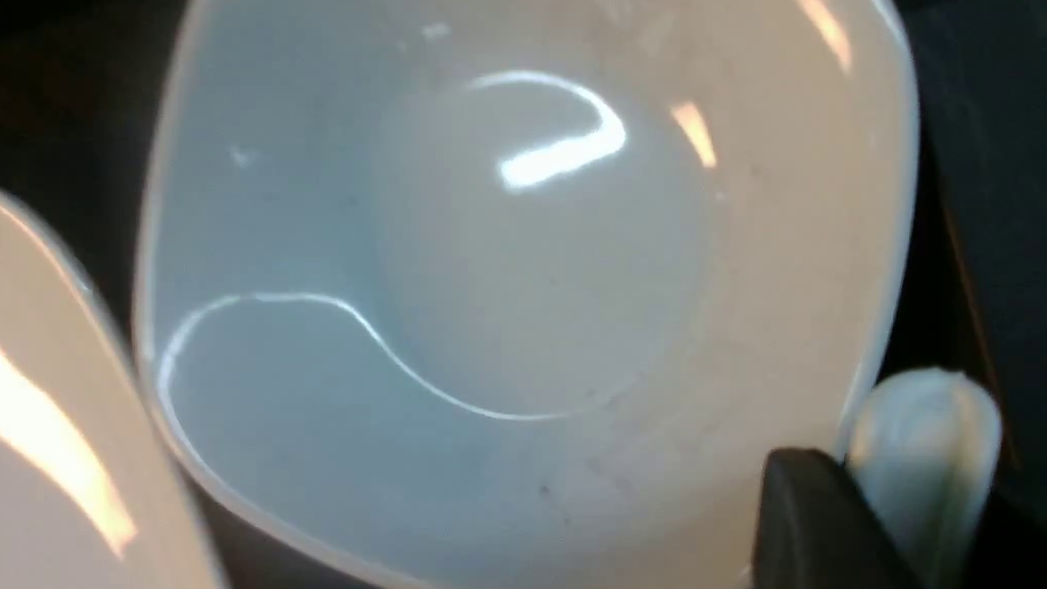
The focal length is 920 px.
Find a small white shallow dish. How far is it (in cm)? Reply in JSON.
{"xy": [533, 172], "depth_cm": 17.0}
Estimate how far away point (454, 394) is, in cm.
17.5
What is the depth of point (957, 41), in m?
0.147
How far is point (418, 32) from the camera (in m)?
0.166
